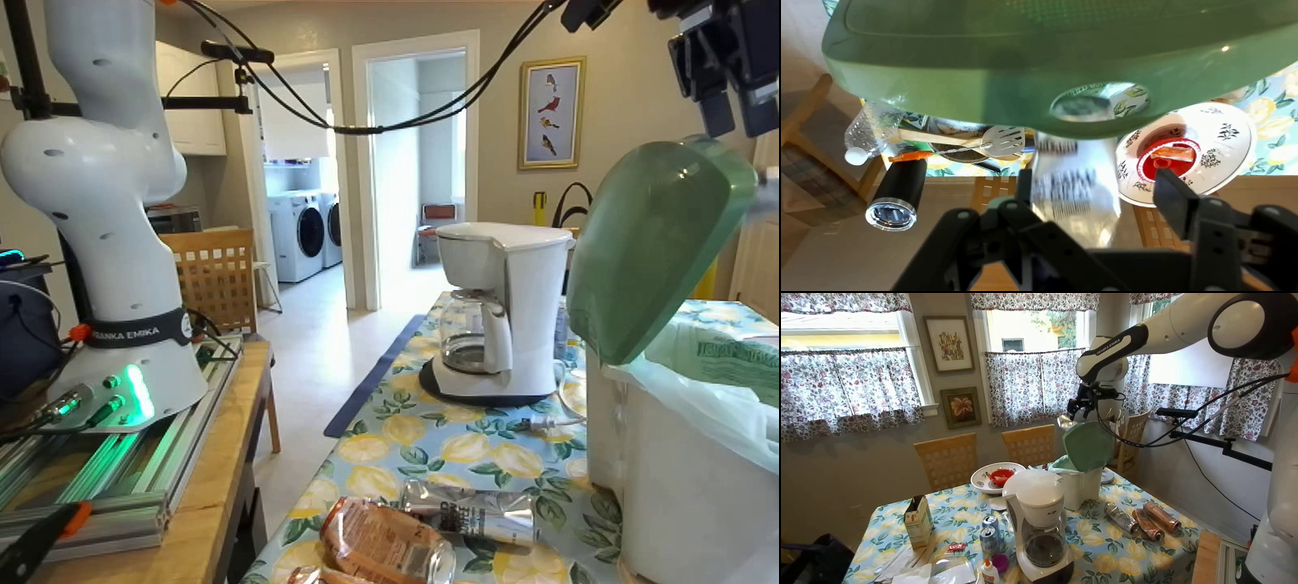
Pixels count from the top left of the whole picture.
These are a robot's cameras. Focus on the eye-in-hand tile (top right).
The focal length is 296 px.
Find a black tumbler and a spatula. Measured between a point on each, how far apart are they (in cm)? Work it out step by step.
Black tumbler: pixel (902, 186), depth ≈ 60.6 cm
Spatula: pixel (1003, 141), depth ≈ 60.5 cm
Difference across the image ≈ 22.6 cm
Depth difference = 60.6 − 60.5 = 0.1 cm
Straight-line distance = √(difference across the image² + depth difference²) = √(22.6² + 0.1²) = 22.6 cm
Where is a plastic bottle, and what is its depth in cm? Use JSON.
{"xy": [875, 125], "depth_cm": 50.4}
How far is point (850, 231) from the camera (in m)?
1.531
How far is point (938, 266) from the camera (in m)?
0.087
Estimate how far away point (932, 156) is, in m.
0.682
